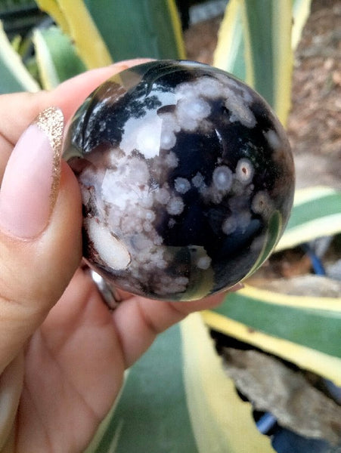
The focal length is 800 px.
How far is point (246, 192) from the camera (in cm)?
18.4
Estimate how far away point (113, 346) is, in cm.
26.2
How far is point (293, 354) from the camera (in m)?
0.265
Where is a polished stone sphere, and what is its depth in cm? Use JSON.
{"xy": [180, 178], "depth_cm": 18.0}
